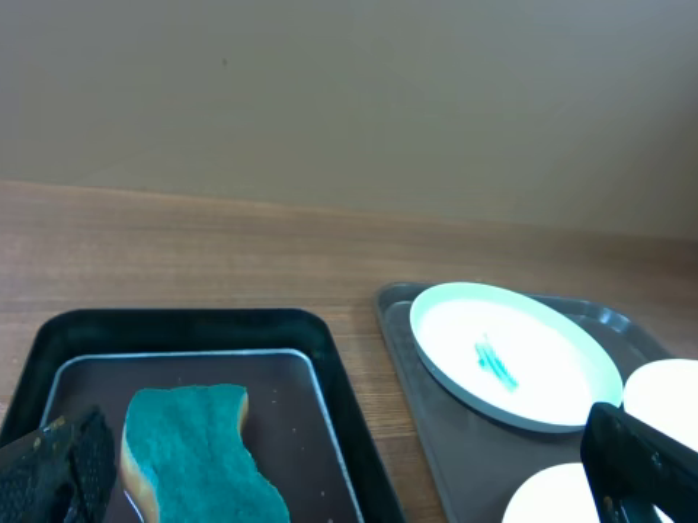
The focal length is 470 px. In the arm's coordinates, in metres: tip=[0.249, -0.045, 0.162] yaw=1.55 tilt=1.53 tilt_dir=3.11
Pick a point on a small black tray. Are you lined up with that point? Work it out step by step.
Small black tray: at (48, 356)
Spot straight below the gripper: below the image
Offset right in the image ≈ -0.158 m
Offset up in the image ≈ 0.161 m
Image right, in the arm's axes = (cos(yaw), sin(yaw)) = (cos(1.55), sin(1.55)) = (0.021, 1.000)
Image up, in the arm's axes = (-sin(yaw), cos(yaw)) = (-1.000, 0.021)
Move = offset right · image right + offset up · image up = -0.158 · (0.021, 1.000) + 0.161 · (-1.000, 0.021) = (-0.164, -0.155) m
Target = tip + move = (0.249, -0.045) + (-0.164, -0.155) = (0.085, -0.200) m
Length of the move = √((-0.164)² + (-0.155)²) = 0.226 m
Lined up (within 0.02 m)? 0.226 ≥ 0.02, so no
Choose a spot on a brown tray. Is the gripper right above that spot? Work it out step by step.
Brown tray: at (466, 451)
Spot straight below the gripper: below the image
Offset right in the image ≈ 0.122 m
Offset up in the image ≈ 0.157 m
Image right, in the arm's axes = (cos(yaw), sin(yaw)) = (cos(1.55), sin(1.55)) = (0.021, 1.000)
Image up, in the arm's axes = (-sin(yaw), cos(yaw)) = (-1.000, 0.021)
Move = offset right · image right + offset up · image up = 0.122 · (0.021, 1.000) + 0.157 · (-1.000, 0.021) = (-0.154, 0.125) m
Target = tip + move = (0.249, -0.045) + (-0.154, 0.125) = (0.095, 0.080) m
Length of the move = √((-0.154)² + 0.125²) = 0.198 m
Lined up (within 0.02 m)? 0.198 ≥ 0.02, so no
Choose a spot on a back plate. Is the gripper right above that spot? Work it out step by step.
Back plate: at (509, 353)
Spot straight below the gripper: below the image
Offset right in the image ≈ 0.187 m
Offset up in the image ≈ 0.270 m
Image right, in the arm's axes = (cos(yaw), sin(yaw)) = (cos(1.55), sin(1.55)) = (0.021, 1.000)
Image up, in the arm's axes = (-sin(yaw), cos(yaw)) = (-1.000, 0.021)
Move = offset right · image right + offset up · image up = 0.187 · (0.021, 1.000) + 0.270 · (-1.000, 0.021) = (-0.266, 0.193) m
Target = tip + move = (0.249, -0.045) + (-0.266, 0.193) = (-0.017, 0.148) m
Length of the move = √((-0.266)² + 0.193²) = 0.329 m
Lined up (within 0.02 m)? 0.329 ≥ 0.02, so no
